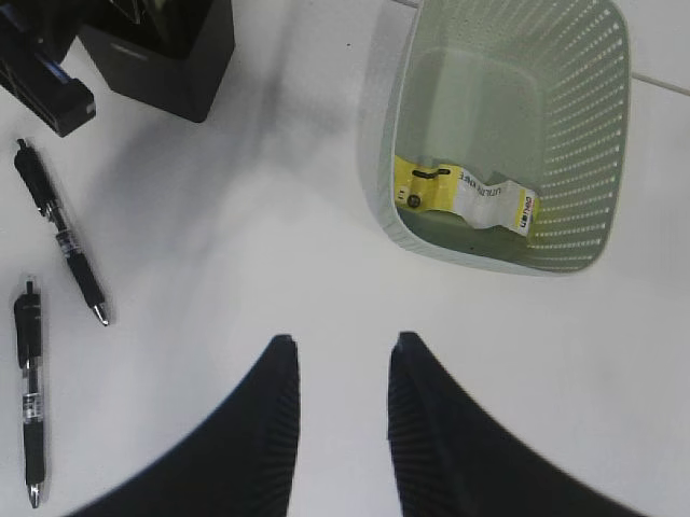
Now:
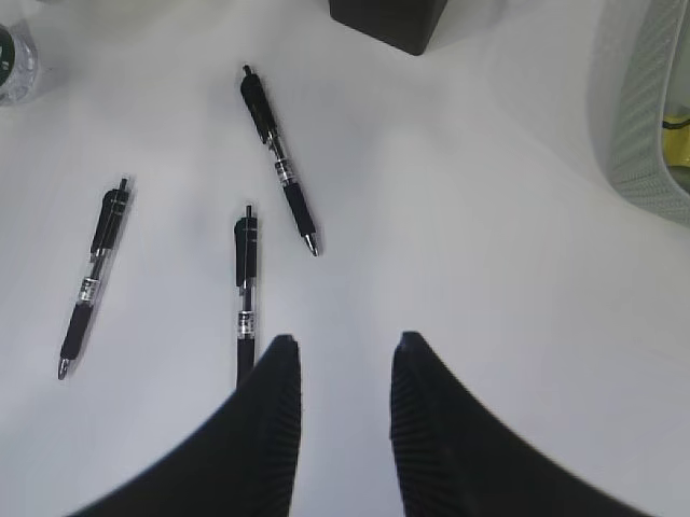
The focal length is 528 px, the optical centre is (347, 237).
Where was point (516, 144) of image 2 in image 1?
[299, 200]
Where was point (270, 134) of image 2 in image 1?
[48, 205]
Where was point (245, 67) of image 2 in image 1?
[19, 140]
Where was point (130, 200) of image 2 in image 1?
out of view
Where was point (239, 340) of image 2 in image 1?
[25, 425]
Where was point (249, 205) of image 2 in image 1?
[30, 281]
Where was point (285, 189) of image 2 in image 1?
[68, 260]
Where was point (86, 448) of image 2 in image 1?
out of view
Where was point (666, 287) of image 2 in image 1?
[437, 316]
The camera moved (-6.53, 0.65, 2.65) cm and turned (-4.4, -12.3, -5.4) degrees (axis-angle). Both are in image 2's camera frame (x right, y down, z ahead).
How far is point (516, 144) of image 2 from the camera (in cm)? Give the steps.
In image 1: (299, 200)
Lens distortion: small
Corrected for the turn = (299, 200) rotated by (4.4, 12.3, 5.4) degrees = (418, 160)
Disparity in x = 418 - 516 = -98 px
Pixels from centre = 418 - 347 = 71 px
Depth = (focal length × move right - pixels from centre × move ahead) / disparity = (528 × (-6.53) - 71 × 2.65) / (-98) = (-3447.84 - 188.15) / (-98) = -3635.99 / (-98) = 37.1 cm
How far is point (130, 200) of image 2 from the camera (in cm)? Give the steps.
In image 1: out of view, so can't triangulate
Estimated depth ≈ 38.9 cm
